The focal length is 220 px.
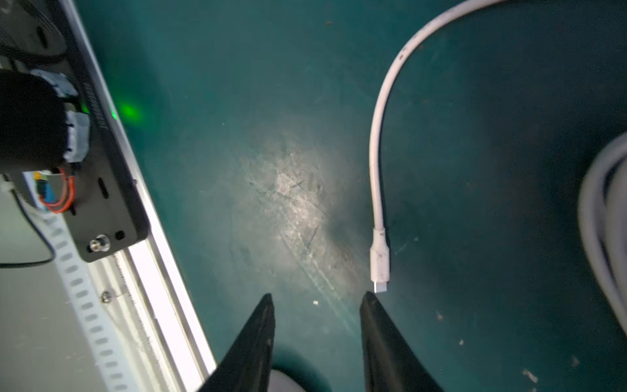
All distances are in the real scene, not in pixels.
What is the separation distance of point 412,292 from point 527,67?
0.399ft

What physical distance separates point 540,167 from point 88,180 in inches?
11.41

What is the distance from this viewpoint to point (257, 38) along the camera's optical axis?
0.441ft

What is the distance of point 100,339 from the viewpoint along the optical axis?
0.662ft

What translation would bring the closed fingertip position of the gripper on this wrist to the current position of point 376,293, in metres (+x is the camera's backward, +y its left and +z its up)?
(-0.041, -0.034, -0.012)

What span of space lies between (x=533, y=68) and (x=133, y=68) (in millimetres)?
243

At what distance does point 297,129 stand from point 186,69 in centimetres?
8.8

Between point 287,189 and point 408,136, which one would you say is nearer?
point 408,136

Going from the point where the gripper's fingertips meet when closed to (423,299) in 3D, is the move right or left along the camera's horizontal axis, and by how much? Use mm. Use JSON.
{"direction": "right", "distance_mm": 59}

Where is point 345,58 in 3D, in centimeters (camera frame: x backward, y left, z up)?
(-12.3, -1.8, 6.5)

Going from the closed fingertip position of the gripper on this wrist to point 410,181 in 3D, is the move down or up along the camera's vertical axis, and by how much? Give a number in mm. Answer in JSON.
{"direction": "up", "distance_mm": 52}

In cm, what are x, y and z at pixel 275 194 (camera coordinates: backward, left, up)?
(-14.4, 2.5, -0.6)

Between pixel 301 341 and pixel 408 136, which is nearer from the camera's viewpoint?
pixel 408 136

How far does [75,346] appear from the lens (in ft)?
0.701

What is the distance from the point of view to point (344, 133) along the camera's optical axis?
128 mm

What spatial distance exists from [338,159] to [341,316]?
9.5 centimetres

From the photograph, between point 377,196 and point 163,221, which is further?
point 163,221

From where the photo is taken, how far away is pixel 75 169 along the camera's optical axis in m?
0.168

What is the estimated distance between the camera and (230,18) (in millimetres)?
137

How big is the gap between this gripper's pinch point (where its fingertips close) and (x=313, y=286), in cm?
5.2

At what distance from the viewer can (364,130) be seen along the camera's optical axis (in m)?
0.126

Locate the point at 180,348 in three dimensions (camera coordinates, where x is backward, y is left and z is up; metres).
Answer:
(-0.180, 0.110, -0.126)

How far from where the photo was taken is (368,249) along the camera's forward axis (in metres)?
0.133

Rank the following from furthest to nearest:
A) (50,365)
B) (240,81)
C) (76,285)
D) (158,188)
1. (50,365)
2. (76,285)
3. (158,188)
4. (240,81)

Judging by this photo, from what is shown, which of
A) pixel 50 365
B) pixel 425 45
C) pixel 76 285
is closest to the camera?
pixel 425 45

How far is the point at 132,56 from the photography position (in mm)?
159
